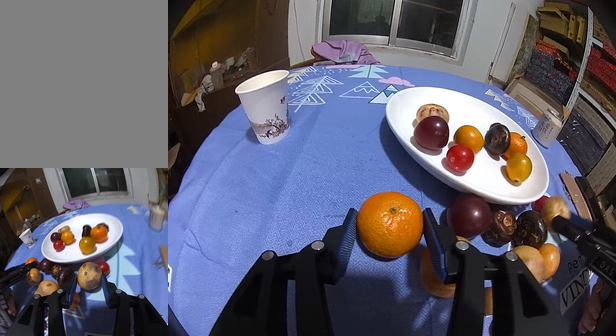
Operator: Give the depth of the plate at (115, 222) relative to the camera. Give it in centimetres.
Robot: I'd estimate 23.3 cm.
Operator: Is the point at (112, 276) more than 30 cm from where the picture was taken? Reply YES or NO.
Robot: NO
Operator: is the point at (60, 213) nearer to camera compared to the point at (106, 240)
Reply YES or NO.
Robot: NO
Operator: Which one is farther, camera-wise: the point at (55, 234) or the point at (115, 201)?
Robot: The point at (115, 201), it's more distant.
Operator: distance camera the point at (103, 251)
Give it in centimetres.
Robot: 14.6 cm.
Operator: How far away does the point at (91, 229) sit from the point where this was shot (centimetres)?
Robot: Its depth is about 20.5 cm.
